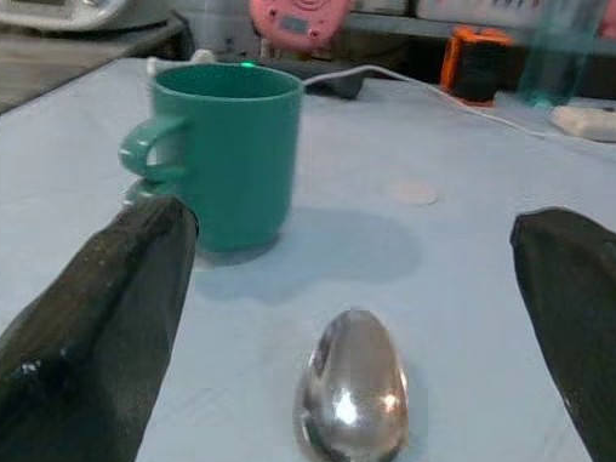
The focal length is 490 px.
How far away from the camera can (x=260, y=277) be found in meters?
0.264

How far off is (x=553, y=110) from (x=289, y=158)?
468 millimetres

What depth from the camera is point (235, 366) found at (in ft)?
0.691

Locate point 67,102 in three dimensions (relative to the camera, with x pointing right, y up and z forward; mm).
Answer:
(-241, 129, 488)

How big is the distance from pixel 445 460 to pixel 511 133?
40.3cm

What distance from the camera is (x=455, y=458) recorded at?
7.13 inches

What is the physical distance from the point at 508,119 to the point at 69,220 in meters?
0.457

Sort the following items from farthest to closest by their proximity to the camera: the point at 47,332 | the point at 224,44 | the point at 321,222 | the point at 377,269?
the point at 224,44 → the point at 321,222 → the point at 377,269 → the point at 47,332

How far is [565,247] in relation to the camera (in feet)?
0.269

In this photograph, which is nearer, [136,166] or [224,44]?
[136,166]

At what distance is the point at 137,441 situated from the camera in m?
0.076

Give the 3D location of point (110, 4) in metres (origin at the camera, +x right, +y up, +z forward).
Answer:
(-0.285, 0.328, 0.696)

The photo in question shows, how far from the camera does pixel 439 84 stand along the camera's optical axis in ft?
2.145

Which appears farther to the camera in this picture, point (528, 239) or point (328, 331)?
point (328, 331)

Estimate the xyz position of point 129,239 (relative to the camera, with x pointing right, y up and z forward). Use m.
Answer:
(-0.027, -0.001, 0.075)

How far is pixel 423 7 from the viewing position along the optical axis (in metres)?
0.620

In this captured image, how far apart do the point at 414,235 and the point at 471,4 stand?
43.8 centimetres

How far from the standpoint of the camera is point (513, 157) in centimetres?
44.6

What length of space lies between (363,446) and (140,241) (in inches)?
4.89

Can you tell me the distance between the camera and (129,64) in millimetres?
636

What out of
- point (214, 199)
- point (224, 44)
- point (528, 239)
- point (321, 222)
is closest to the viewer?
point (528, 239)

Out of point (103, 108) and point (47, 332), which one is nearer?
point (47, 332)

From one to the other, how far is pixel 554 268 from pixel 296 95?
172 mm
